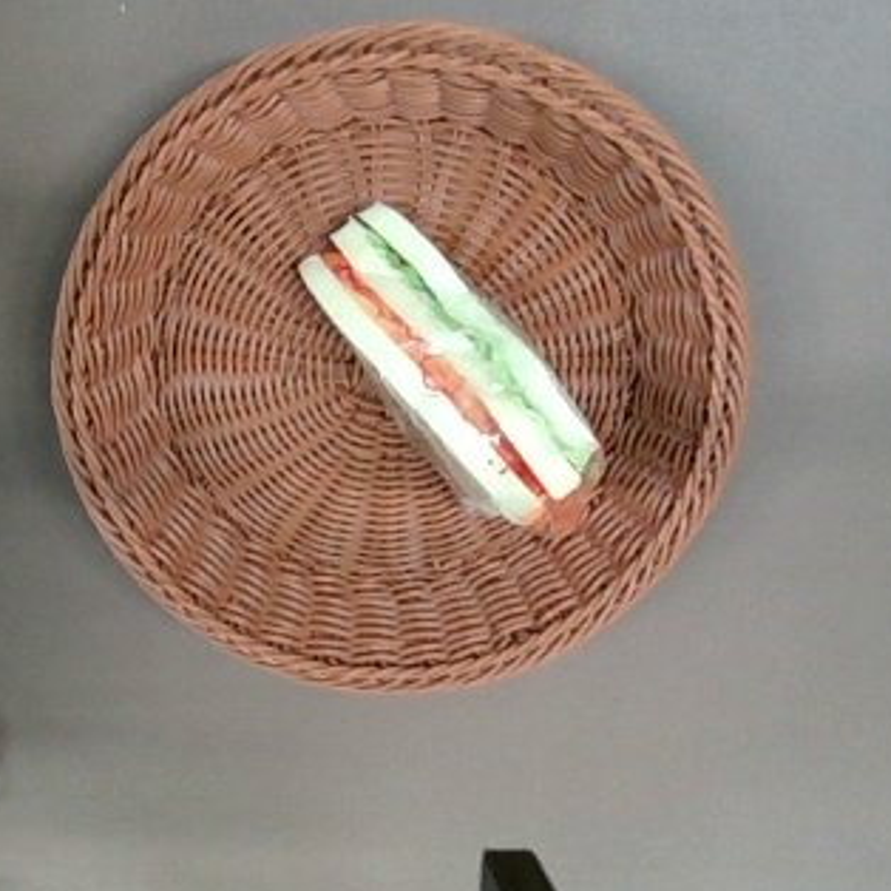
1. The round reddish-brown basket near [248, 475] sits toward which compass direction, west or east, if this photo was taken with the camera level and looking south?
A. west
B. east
B
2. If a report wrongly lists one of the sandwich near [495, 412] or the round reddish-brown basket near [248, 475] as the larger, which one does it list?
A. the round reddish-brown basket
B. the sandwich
B
